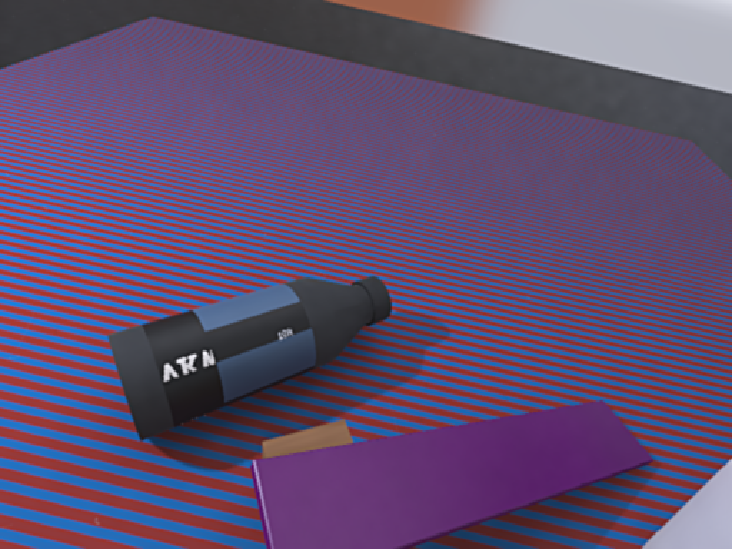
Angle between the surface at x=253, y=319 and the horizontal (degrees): 13
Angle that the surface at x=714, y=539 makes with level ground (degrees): 82
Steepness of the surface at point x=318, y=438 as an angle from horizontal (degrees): 0
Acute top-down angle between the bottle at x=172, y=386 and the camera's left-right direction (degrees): 33
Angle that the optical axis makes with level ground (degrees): 41
